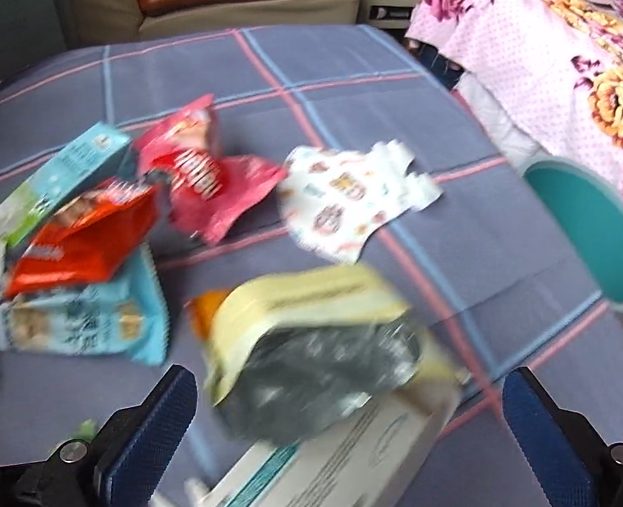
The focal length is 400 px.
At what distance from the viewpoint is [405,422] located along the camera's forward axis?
177mm

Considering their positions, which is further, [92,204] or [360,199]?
[360,199]

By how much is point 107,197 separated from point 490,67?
661mm

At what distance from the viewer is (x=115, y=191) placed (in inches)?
7.84

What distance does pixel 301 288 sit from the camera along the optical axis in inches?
6.73

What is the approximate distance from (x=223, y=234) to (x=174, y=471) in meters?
0.14

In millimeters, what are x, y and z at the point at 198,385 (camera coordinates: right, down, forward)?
(-63, 71, 201)

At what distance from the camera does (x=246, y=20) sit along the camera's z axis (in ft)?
3.02

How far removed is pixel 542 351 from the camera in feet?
0.75

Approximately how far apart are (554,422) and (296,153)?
276mm

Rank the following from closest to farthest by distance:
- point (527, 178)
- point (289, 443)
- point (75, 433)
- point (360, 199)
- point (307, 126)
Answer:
1. point (289, 443)
2. point (75, 433)
3. point (360, 199)
4. point (307, 126)
5. point (527, 178)

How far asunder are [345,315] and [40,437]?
18.9 centimetres

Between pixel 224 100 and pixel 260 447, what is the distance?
0.30 meters

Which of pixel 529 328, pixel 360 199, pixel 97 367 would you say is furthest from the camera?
pixel 360 199

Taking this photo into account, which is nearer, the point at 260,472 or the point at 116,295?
the point at 260,472

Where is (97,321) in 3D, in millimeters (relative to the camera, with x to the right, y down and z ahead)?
(-123, 37, 199)

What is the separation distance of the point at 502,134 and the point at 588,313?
18.32 inches

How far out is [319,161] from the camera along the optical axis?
11.99 inches

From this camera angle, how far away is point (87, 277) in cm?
18.0

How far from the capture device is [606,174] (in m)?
0.45

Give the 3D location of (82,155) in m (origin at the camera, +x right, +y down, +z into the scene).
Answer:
(-0.168, -0.072, 0.247)

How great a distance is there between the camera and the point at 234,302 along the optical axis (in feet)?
0.55

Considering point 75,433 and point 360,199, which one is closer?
point 75,433
